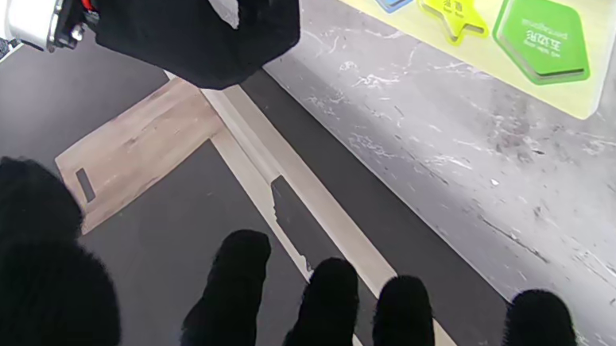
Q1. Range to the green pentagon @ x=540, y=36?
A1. 21.5 cm

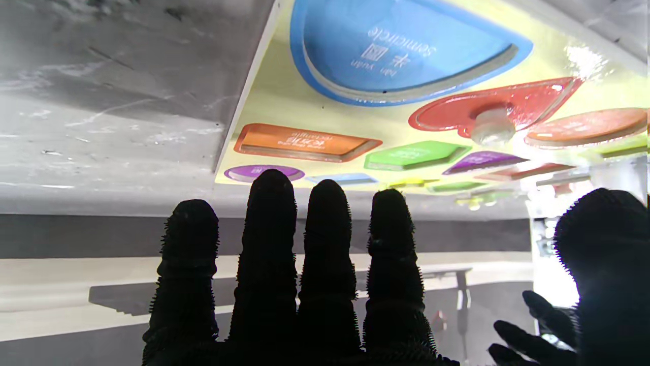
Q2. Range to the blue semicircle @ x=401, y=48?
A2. 6.6 cm

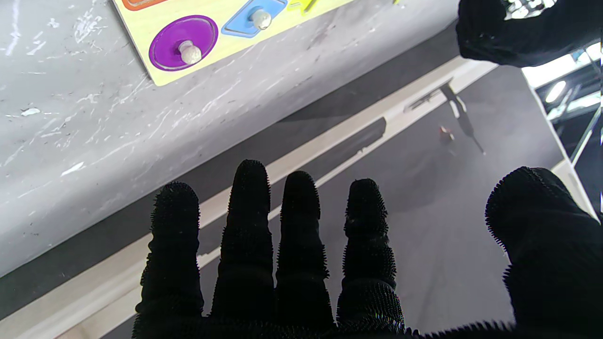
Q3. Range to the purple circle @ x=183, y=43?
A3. 16.7 cm

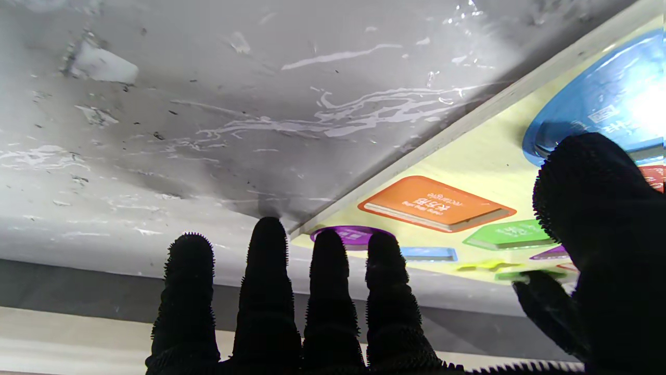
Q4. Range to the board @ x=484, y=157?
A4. 7.9 cm

